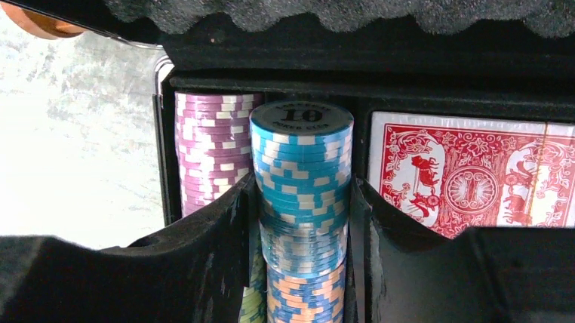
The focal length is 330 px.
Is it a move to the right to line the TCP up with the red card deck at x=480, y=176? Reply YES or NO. YES
